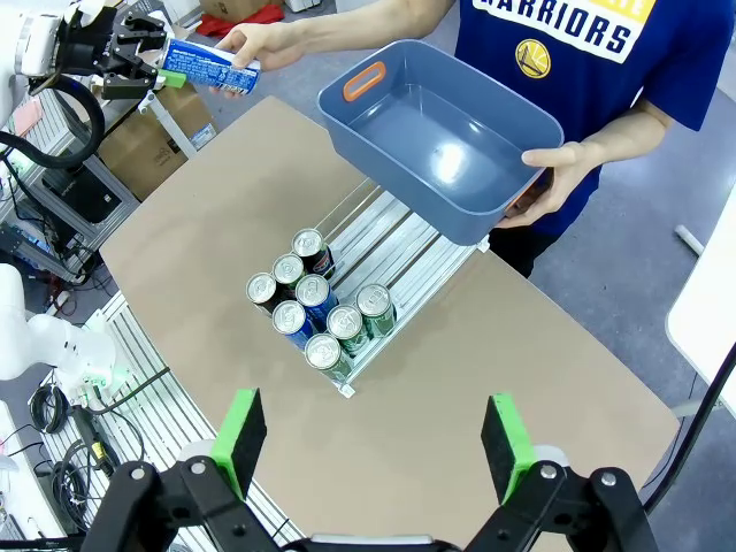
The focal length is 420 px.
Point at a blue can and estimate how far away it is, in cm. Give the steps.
Pixel: (292, 322)
Endpoints: (284, 335), (304, 311)
Size in pixels = sqrt((304 - 284)**2 + (335 - 311)**2) = 31 px
Real size ~ 4.6 cm
Distance = focal length * real size / size in pixels = 420 * 4.6 / 31 = 62.3 cm
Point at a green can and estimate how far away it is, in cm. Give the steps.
Pixel: (376, 307)
Endpoints: (362, 316), (392, 304)
Size in pixels = sqrt((392 - 362)**2 + (316 - 304)**2) = 32 px
Real size ~ 4.6 cm
Distance = focal length * real size / size in pixels = 420 * 4.6 / 32 = 60.4 cm
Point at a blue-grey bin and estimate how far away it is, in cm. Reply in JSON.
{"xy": [438, 132], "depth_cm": 58.3}
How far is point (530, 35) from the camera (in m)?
0.50
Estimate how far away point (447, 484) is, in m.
0.62
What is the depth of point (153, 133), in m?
1.71
